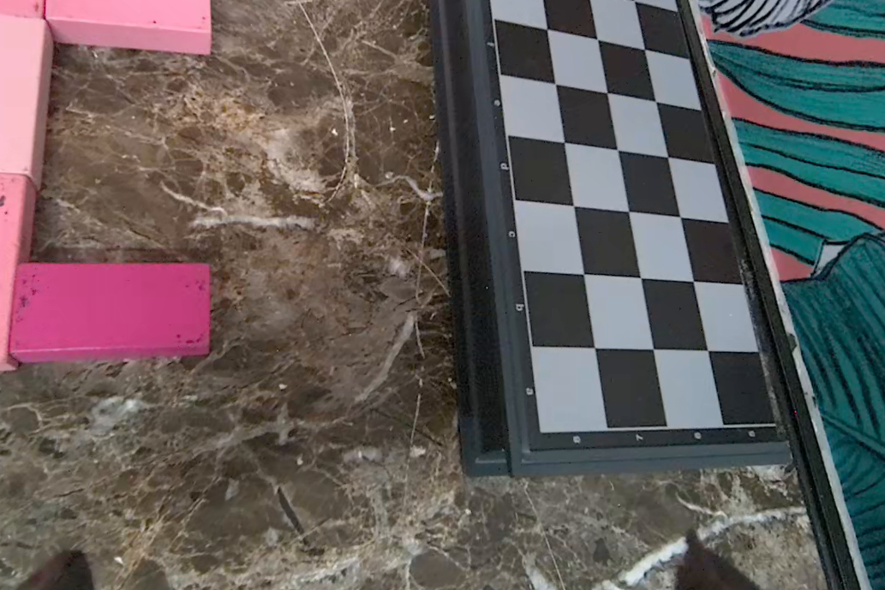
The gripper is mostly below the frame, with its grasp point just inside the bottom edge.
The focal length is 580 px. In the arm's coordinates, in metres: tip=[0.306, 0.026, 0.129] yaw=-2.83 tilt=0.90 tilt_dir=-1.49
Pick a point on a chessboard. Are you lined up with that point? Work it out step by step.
Chessboard: pixel (616, 182)
Going straight down, the gripper lands at: (285, 542)
Offset right in the image ≈ 0.128 m
Offset up in the image ≈ 0.133 m
Image right, in the arm's axes = (cos(yaw), sin(yaw)) = (cos(-2.83), sin(-2.83)) = (-0.952, -0.307)
Image up, in the arm's axes = (-sin(yaw), cos(yaw)) = (0.307, -0.952)
Move = offset right × image right + offset up × image up = 0.128 × (-0.952, -0.307) + 0.133 × (0.307, -0.952) = (-0.081, -0.166) m
New position = tip + move = (0.306, 0.026) + (-0.081, -0.166) = (0.225, -0.140) m
Length of the move = √((-0.081)² + (-0.166)²) = 0.185 m
Lined up (within 0.02 m)? 0.185 ≥ 0.02, so no
